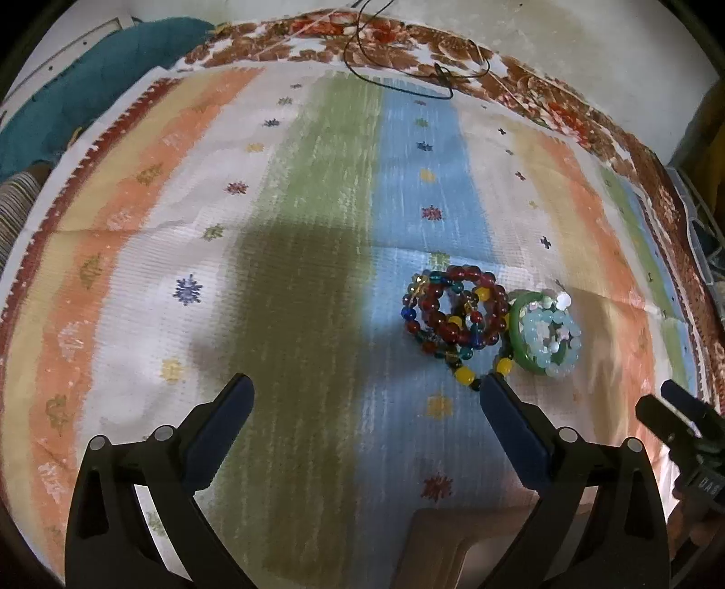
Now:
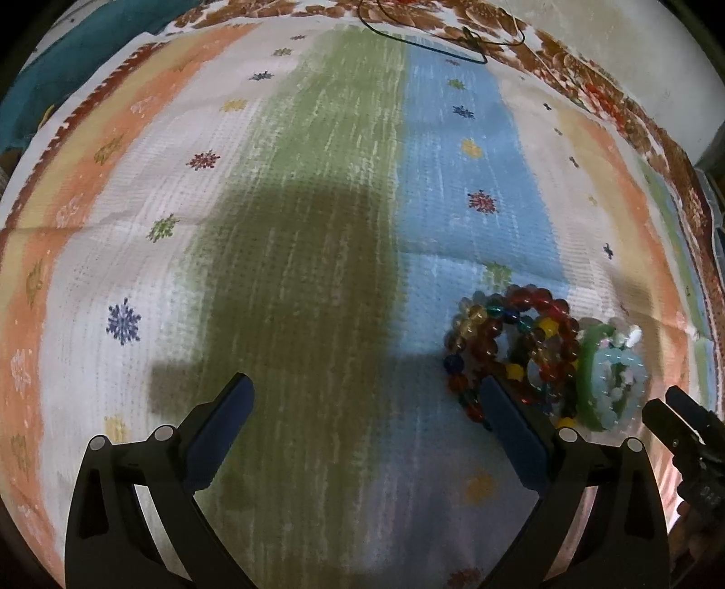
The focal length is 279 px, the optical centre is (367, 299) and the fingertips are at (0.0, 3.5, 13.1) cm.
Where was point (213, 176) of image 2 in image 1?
[246, 200]
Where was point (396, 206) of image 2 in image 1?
[370, 220]
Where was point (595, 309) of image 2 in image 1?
[527, 283]
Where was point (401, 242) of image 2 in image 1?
[373, 241]
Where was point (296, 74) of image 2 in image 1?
[298, 122]
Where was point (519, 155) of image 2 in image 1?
[468, 176]
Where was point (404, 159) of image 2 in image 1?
[377, 187]
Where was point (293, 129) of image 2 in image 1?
[299, 168]
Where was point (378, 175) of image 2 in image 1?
[358, 199]
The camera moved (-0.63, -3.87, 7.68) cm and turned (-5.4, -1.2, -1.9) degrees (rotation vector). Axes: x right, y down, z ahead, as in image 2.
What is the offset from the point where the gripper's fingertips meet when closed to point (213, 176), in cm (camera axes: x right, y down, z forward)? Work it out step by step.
In image 1: (246, 200)
Lens distortion: too large to triangulate
Depth by eye ≈ 14.0 cm
Right of the camera ≈ -9.4 cm
Down from the camera ≈ -7.5 cm
Offset = (right, down, depth) - fingertips = (-9.4, -7.5, 14.0) - (0.0, 3.5, 13.1) = (-9.4, -11.0, 0.9) cm
Between the fingers? no
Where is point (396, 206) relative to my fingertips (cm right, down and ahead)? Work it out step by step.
In image 1: (370, 220)
Lens distortion: small
Without the rotation = (370, 220) rotated by (5.4, 1.2, 1.9) degrees = (379, 191)
Disparity in x = 379 - 396 = -17 px
Pixels from centre = 379 - 367 = 12 px
Depth = (focal length × move right - pixels from centre × move ahead) / disparity = (279 × (-0.63) - 12 × 7.68) / (-17) = (-175.77 - 92.16) / (-17) = -267.93 / (-17) = 15.8 cm
Right of the camera ≈ 1.7 cm
Down from the camera ≈ -5.5 cm
Offset = (right, down, depth) - fingertips = (1.7, -5.5, 15.8) - (0.0, 3.5, 13.1) = (1.7, -9.0, 2.7) cm
Between the fingers? no
